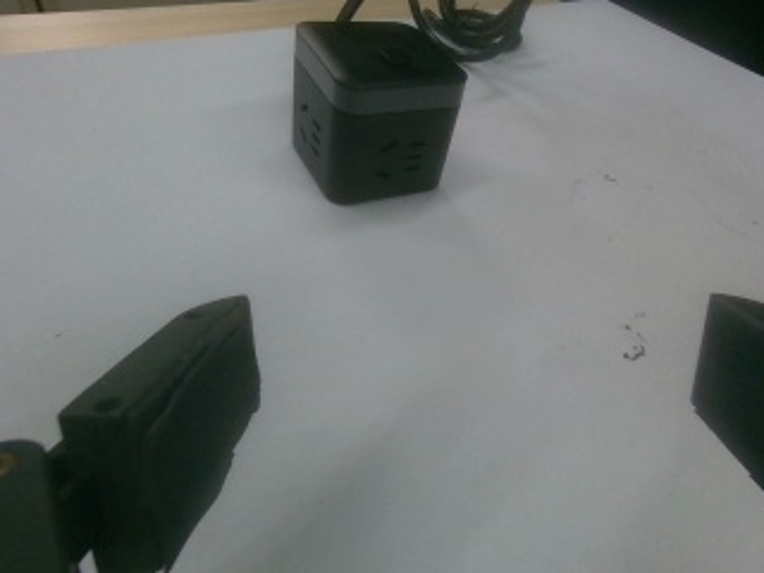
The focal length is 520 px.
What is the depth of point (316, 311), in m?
0.19
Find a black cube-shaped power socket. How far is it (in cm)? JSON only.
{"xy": [378, 108], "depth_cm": 20.2}
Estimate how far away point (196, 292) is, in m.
0.18
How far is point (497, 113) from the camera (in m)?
0.33
